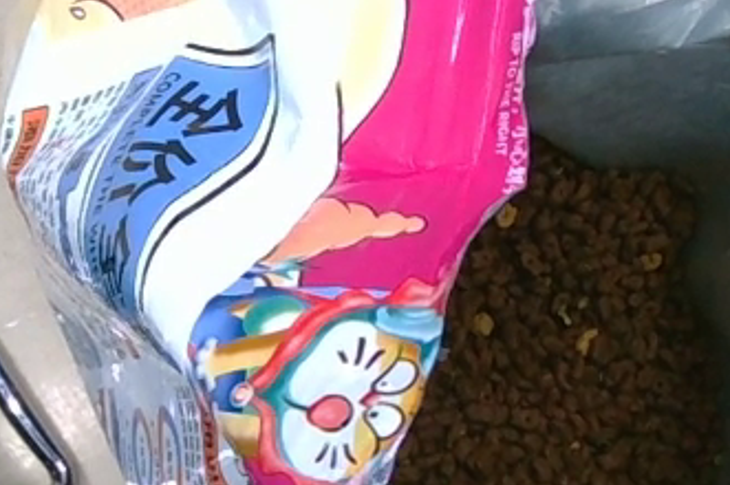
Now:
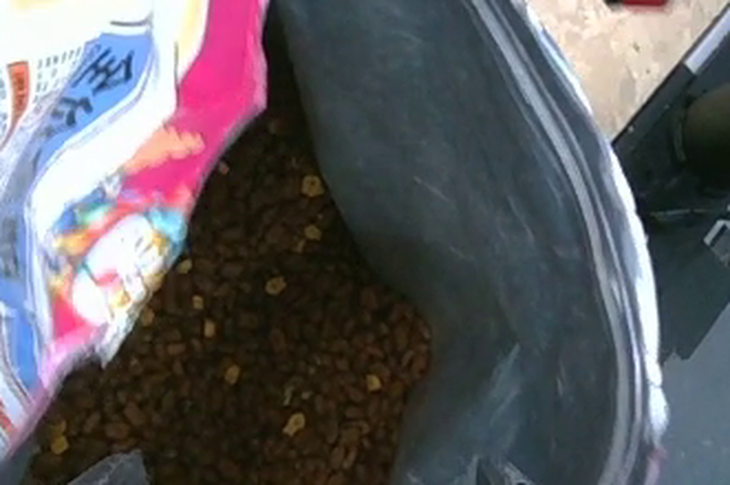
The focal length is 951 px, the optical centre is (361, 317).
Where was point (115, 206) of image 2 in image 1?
moved
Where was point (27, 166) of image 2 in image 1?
moved
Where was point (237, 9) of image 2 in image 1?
moved
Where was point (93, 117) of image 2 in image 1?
moved
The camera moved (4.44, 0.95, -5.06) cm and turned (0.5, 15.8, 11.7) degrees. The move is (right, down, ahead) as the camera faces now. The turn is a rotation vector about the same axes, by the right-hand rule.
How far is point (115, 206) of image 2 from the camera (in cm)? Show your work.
In image 1: it moved, so can't triangulate
Depth by eye ≈ 18.6 cm
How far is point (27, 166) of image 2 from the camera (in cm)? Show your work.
In image 1: it moved, so can't triangulate
Depth by eye ≈ 21.2 cm
